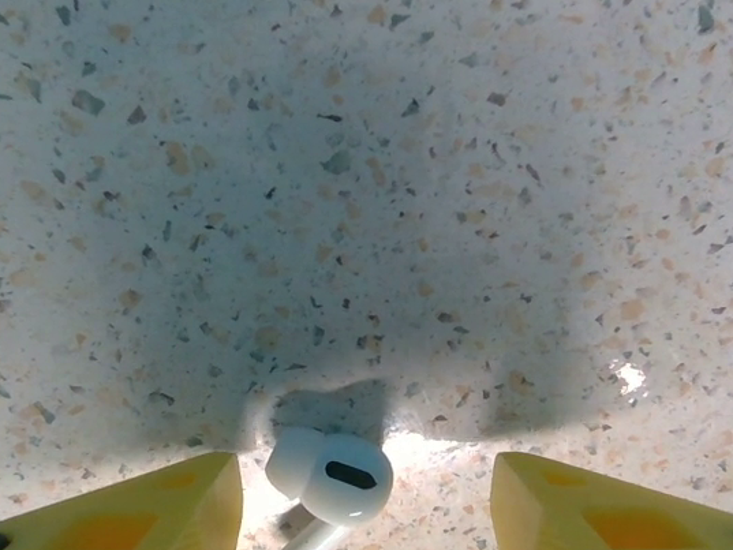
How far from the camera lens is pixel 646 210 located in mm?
92

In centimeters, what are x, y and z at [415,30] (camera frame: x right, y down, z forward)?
(0.8, -3.8, 8.3)

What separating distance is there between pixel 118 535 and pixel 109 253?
0.044 meters

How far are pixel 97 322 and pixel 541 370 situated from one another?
0.080 m

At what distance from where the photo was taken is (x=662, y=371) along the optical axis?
10.1 centimetres

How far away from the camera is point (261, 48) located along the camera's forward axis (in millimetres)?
82

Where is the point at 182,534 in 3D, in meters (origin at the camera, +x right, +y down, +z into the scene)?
(-0.023, 0.032, 0.065)

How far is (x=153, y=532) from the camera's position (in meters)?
0.064

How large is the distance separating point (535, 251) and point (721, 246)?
3.3 cm

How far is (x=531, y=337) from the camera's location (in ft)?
0.319

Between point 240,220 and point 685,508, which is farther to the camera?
point 240,220

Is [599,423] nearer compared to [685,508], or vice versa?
[685,508]

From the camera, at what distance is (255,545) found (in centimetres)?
10.6

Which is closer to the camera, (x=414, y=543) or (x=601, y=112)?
(x=601, y=112)

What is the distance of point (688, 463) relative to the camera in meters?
0.106

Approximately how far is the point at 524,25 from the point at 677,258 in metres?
0.048

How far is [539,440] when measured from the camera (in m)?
0.103

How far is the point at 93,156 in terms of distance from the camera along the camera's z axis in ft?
0.279

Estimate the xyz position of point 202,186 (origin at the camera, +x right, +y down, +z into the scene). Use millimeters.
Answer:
(-27, -15, 87)

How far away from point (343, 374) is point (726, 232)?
0.237ft

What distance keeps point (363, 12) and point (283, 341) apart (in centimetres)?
5.6
